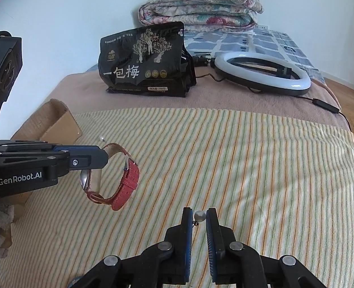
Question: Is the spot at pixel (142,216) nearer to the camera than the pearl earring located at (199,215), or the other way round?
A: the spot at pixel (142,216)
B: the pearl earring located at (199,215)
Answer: B

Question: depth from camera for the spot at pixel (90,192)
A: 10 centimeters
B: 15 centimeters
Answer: B

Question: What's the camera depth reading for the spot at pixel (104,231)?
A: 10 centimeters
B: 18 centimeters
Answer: B

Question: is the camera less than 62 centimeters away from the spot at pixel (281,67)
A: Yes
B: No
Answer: A

